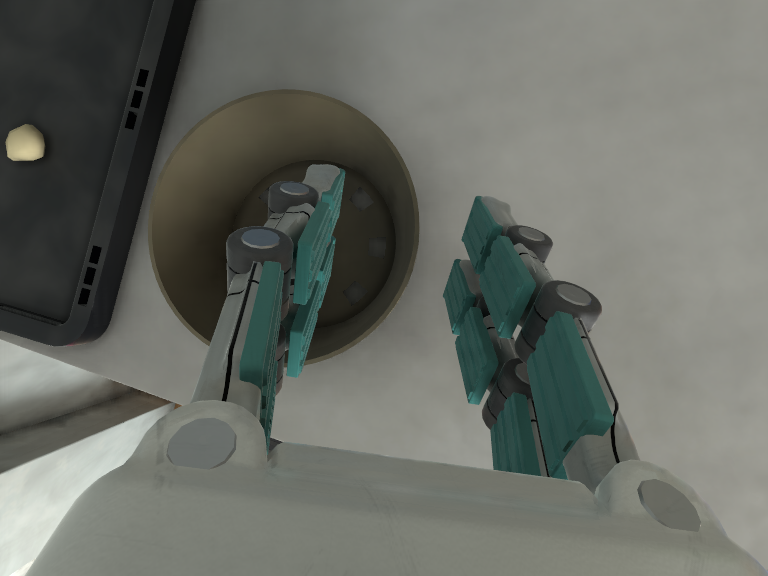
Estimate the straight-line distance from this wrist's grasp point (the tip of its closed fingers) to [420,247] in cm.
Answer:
9.2

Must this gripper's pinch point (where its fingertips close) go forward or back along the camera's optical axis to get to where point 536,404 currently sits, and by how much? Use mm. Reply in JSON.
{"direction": "back", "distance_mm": 57}

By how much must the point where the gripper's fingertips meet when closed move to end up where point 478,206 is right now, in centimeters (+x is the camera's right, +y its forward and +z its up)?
(2.9, 0.1, 2.1)

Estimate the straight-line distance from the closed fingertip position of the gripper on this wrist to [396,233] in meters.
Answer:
0.09

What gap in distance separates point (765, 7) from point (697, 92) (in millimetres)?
58

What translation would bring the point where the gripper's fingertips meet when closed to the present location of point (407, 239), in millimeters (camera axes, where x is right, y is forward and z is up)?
(6, 50, 14)

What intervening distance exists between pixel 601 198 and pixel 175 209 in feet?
0.75

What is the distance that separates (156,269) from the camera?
191 millimetres

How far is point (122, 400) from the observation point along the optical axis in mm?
1094

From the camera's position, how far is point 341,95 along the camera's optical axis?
0.801 ft

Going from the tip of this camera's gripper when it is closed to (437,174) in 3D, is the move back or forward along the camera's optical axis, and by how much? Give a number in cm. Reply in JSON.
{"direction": "forward", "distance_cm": 8.9}

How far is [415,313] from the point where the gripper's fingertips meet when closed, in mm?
93

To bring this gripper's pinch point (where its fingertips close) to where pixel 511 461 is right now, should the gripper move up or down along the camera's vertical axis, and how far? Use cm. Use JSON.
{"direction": "down", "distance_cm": 5.1}

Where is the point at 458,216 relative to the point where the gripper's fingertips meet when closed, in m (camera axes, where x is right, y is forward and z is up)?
(0.038, 0.087, 0.032)

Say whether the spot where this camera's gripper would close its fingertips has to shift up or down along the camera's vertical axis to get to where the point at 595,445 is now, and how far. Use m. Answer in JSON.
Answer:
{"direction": "down", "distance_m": 0.037}

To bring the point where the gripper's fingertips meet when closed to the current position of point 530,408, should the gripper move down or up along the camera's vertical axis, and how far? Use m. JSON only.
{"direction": "down", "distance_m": 0.041}

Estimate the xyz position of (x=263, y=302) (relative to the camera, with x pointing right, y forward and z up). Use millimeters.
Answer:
(-23, 76, -3)

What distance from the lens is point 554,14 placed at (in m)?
0.23

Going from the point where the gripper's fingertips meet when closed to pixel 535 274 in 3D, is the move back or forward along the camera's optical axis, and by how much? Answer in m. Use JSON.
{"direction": "back", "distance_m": 0.037}

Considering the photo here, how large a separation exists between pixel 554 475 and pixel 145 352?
0.823ft
